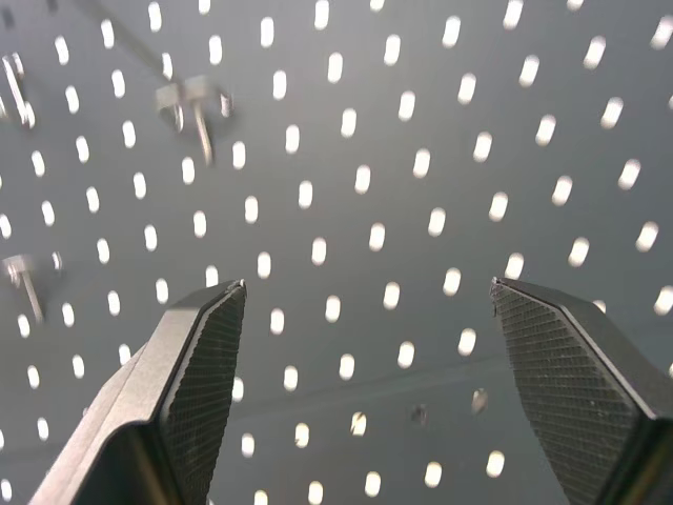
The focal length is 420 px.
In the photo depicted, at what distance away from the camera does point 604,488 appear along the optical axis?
0.209 feet

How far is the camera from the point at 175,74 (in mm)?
160

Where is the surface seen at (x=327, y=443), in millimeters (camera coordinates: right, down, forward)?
(-3, 71, 154)

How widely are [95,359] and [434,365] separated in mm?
132

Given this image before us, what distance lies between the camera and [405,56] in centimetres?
14.9

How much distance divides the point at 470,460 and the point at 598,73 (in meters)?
0.141

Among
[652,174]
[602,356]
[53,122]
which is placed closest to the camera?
[602,356]

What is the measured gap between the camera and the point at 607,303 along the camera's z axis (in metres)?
0.142

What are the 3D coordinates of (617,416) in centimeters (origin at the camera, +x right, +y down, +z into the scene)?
(4.2, 2.4, 6.1)

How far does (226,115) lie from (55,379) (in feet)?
0.417

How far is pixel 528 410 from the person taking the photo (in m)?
0.089

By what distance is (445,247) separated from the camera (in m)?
0.148

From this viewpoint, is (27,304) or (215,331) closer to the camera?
(215,331)

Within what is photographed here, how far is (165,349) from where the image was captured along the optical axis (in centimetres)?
6.8

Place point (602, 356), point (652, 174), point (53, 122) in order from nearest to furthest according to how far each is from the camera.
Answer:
point (602, 356), point (652, 174), point (53, 122)

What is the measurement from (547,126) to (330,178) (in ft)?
0.254

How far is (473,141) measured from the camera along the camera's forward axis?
146 mm

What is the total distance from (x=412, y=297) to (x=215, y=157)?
0.299ft

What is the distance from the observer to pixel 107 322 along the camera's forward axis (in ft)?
0.539

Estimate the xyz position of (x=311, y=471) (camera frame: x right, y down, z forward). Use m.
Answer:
(-0.009, 0.082, 0.155)

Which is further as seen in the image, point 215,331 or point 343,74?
point 343,74
